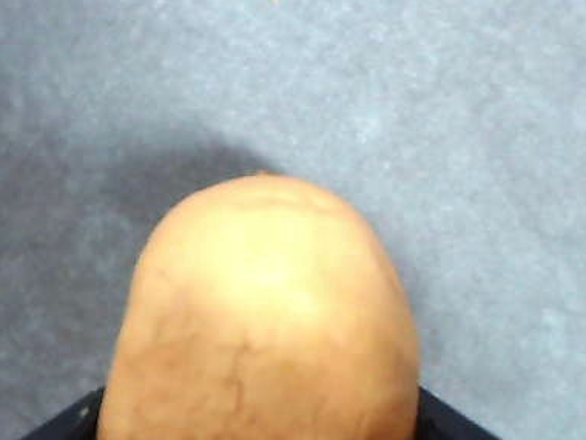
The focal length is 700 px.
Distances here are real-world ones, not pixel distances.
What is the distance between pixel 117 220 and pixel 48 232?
17mm

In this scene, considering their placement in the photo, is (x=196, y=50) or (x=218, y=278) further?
(x=196, y=50)

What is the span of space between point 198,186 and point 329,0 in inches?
2.29

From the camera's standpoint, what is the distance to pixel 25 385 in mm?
166

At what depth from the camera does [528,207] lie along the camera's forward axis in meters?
0.177

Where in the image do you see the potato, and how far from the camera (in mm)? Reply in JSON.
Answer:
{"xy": [259, 408], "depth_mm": 94}

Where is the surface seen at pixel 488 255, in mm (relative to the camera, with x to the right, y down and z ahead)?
(48, 9, 175)

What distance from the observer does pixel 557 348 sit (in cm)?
17.2

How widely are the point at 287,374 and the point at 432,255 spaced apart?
88mm

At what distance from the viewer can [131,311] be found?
0.107 meters

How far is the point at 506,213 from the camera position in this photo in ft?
0.581

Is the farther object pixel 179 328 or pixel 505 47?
pixel 505 47

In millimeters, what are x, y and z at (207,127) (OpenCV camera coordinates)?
(-22, -23, 178)

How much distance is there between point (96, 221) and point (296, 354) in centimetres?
9.3

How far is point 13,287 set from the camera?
0.169 meters

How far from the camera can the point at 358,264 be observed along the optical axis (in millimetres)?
106

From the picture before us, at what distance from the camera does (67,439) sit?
4.07 inches
